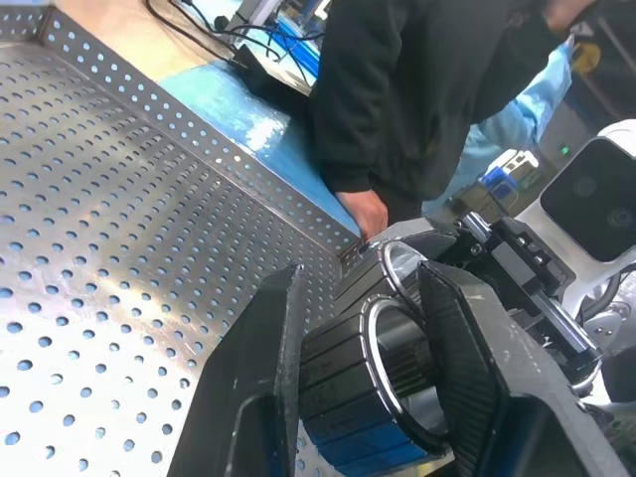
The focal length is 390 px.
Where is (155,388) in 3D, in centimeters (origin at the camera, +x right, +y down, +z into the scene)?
(-8.9, 7.9, 21.2)

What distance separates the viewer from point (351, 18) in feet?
1.85

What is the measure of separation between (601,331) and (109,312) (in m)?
0.31

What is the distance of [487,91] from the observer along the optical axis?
0.70m

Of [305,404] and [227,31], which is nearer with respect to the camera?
[305,404]

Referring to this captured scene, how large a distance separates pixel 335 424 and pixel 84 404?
160 mm

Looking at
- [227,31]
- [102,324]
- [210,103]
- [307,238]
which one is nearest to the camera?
[102,324]

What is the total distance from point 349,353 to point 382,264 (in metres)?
0.04

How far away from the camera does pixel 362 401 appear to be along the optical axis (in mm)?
74

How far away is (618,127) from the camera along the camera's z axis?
159mm

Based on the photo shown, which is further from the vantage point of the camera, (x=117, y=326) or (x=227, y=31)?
(x=227, y=31)

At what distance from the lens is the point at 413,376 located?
0.08 metres

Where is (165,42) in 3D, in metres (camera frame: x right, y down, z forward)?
(-0.239, -0.314, 0.602)

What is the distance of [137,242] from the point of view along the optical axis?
10.95 inches

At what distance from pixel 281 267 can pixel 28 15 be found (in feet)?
1.09

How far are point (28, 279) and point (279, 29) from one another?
0.84 metres

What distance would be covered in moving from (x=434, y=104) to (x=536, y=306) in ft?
1.86

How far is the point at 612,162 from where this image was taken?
15.2cm

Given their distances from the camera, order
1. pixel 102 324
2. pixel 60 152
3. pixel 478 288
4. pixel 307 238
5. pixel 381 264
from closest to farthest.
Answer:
pixel 478 288 → pixel 381 264 → pixel 102 324 → pixel 60 152 → pixel 307 238

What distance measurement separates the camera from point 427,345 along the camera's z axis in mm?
84

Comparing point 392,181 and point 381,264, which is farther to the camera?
point 392,181

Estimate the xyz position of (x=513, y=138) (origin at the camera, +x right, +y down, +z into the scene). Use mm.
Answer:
(574, -308, 1141)

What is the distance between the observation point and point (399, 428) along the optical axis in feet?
0.23
